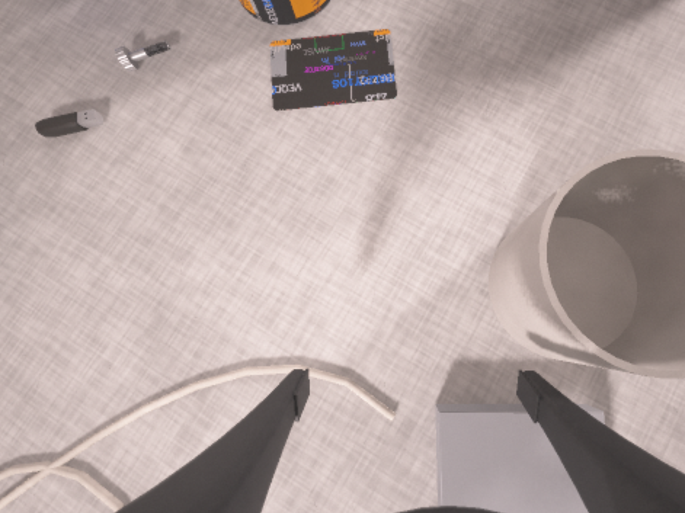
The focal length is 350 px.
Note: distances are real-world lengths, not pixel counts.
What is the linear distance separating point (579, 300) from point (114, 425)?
0.29 meters

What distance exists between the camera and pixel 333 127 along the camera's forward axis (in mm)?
247

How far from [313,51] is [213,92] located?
0.249ft

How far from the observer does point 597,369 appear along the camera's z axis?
184 mm

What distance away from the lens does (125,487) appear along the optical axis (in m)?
0.22

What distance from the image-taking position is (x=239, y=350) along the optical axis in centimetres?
22.5

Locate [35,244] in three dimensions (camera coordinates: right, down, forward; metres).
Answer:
(-0.198, -0.005, 0.265)

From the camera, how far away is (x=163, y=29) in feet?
0.94

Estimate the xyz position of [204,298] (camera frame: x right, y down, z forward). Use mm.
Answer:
(-84, 29, 236)

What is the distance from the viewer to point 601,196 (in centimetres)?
16.9

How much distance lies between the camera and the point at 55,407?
23.8 cm

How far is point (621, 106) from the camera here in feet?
0.70

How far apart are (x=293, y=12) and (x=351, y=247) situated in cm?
16.6
